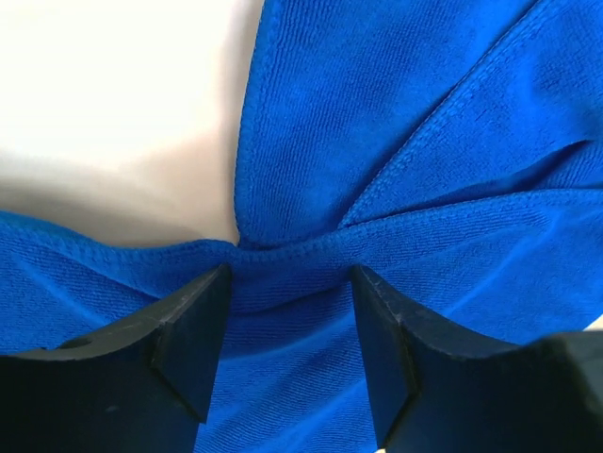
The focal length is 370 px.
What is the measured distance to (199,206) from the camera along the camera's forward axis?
0.137m

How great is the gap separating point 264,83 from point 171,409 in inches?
3.80

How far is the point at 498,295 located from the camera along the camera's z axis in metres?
0.172

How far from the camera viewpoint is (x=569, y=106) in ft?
0.454

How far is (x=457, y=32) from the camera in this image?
0.401 ft

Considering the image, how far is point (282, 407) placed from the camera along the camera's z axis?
0.547 ft

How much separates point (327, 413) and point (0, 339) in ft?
0.454

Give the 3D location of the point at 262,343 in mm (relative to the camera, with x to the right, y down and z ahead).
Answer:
(-17, 46, 152)

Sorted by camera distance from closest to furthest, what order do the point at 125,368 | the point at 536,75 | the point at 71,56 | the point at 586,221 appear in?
the point at 125,368 < the point at 71,56 < the point at 536,75 < the point at 586,221

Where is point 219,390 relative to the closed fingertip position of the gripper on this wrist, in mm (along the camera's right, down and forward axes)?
(-31, 52, 9)

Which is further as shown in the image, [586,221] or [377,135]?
[586,221]

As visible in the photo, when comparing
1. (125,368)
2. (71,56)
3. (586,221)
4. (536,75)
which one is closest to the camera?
(125,368)

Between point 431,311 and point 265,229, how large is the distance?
0.068m

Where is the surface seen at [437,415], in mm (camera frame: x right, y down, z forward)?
(23, 31, 62)

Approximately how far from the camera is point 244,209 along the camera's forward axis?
0.439ft

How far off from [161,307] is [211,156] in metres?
0.057

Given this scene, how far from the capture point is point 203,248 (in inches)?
5.34

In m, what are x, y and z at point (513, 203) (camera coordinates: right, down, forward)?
(0.083, -0.011, 0.145)

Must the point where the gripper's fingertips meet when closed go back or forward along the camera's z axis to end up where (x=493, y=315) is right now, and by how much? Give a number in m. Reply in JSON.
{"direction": "forward", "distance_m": 0.025}

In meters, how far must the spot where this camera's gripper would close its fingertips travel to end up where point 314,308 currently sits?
0.018

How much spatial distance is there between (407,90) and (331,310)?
0.088 meters

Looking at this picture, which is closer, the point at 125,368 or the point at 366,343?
the point at 125,368

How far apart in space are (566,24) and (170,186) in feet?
0.492

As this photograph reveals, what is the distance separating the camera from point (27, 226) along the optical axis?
0.395 ft

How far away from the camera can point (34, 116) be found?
11.5 cm

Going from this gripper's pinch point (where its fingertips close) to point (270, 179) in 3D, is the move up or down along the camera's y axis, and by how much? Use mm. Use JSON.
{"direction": "up", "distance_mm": 35}
